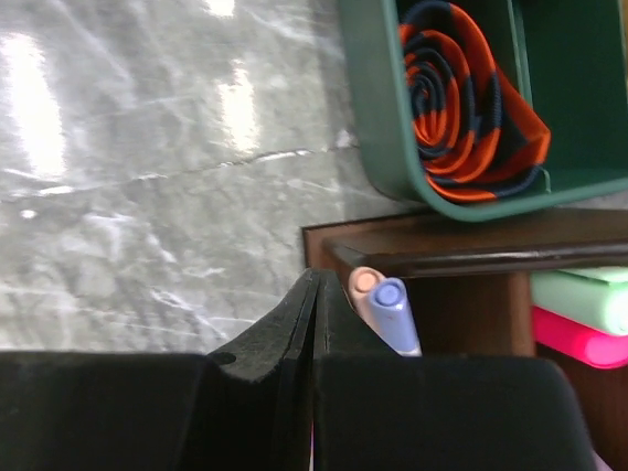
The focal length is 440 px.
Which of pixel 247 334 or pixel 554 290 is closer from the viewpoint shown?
pixel 247 334

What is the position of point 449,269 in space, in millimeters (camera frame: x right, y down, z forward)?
(46, 11, 144)

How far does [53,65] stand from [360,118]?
0.487 feet

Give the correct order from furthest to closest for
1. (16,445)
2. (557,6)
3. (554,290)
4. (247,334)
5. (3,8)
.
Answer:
(557,6), (3,8), (554,290), (247,334), (16,445)

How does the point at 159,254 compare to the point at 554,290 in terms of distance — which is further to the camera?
the point at 159,254

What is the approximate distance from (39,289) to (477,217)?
0.204 meters

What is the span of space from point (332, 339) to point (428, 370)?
0.054m

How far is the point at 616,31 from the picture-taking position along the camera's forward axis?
192mm

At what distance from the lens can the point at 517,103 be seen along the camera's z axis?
0.181m

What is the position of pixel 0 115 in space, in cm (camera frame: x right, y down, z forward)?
(-14.4, -5.6, 20.4)

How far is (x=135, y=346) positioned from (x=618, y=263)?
213 mm

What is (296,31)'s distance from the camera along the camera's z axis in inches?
8.94

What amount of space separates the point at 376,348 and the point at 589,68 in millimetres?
210

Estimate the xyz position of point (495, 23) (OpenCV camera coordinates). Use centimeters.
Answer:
(8.1, -9.4, 18.6)

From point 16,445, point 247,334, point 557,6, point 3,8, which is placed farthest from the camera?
point 557,6

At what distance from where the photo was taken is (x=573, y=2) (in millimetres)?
211

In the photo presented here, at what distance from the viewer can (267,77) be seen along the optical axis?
226 millimetres

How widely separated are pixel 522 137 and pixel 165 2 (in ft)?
0.595

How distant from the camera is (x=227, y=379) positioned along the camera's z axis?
0.042 m

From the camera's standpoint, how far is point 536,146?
174 millimetres

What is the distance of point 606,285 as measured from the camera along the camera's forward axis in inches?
4.97

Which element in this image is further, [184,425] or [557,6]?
[557,6]

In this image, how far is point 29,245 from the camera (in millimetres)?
211
